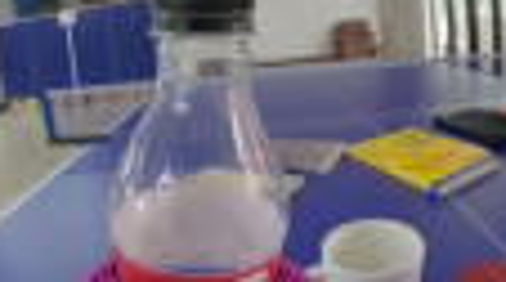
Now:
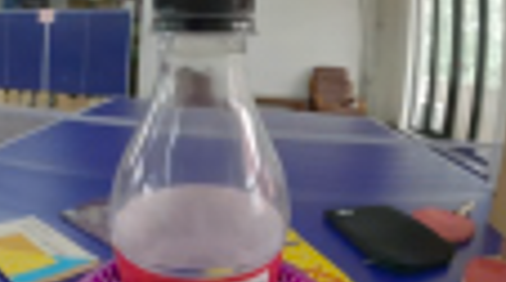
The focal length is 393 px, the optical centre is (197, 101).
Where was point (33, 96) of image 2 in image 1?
[67, 97]
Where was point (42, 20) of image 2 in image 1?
[63, 22]
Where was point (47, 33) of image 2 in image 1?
[69, 34]
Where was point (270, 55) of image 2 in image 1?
[292, 19]
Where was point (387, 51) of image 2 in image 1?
out of view
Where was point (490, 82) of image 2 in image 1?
out of view
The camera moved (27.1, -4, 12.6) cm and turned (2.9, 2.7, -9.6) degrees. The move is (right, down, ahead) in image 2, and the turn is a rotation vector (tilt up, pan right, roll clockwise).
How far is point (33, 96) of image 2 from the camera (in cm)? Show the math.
Same point in image 1: (67, 97)
Lens distortion: too large to triangulate
Depth ≈ 650.4 cm
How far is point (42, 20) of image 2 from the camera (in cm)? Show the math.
Same point in image 1: (63, 22)
Lens distortion: too large to triangulate
Depth ≈ 632.5 cm
